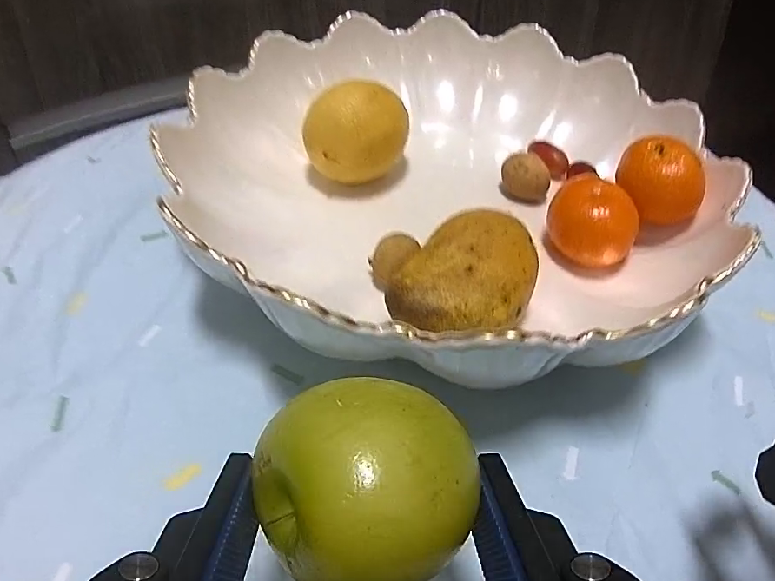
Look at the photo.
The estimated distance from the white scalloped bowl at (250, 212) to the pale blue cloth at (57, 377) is 12.1 cm.
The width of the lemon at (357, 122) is 5.3 cm.
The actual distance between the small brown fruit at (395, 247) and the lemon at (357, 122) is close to 7.4 cm.
